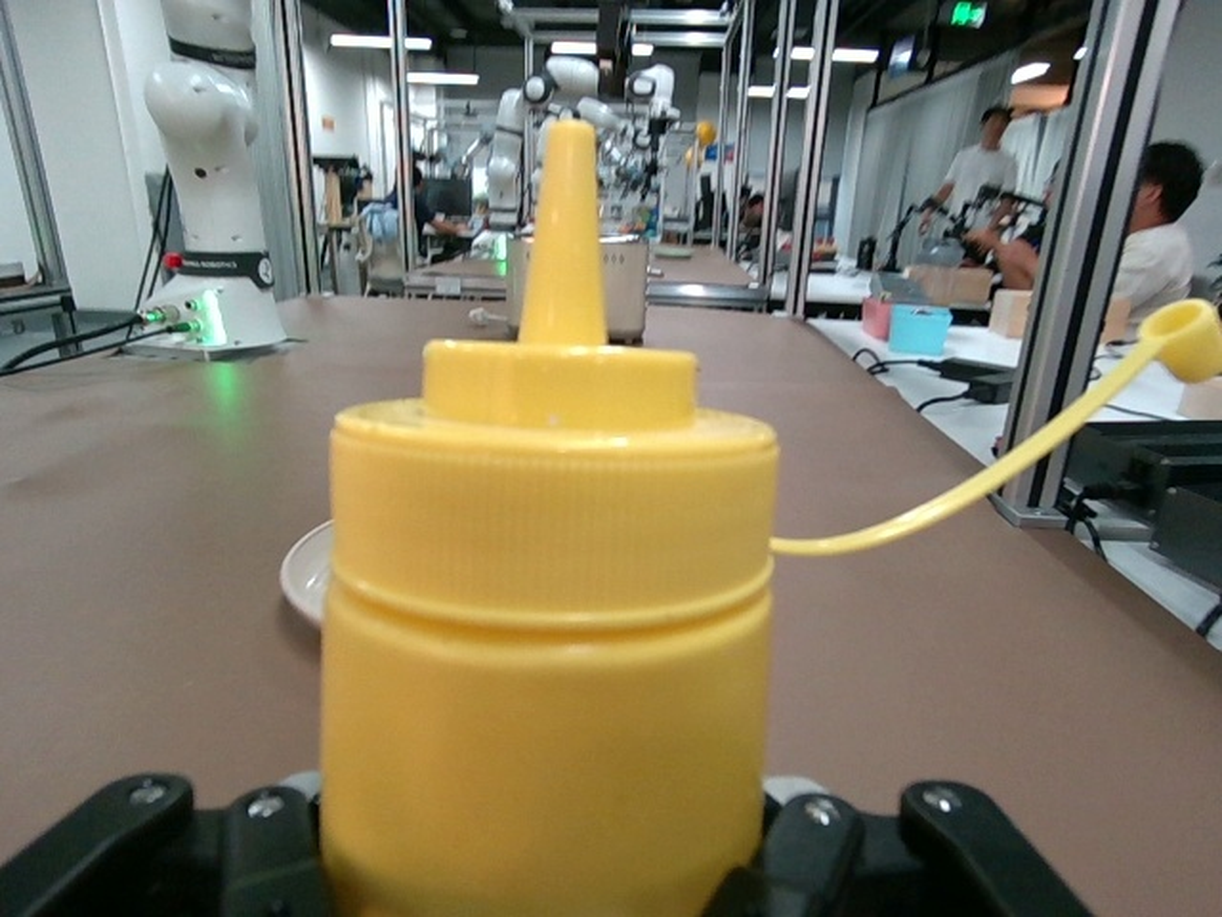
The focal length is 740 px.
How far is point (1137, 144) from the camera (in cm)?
52.4
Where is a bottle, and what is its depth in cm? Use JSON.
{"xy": [548, 633], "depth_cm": 8.1}
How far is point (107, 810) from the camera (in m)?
0.098
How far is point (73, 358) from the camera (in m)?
0.972
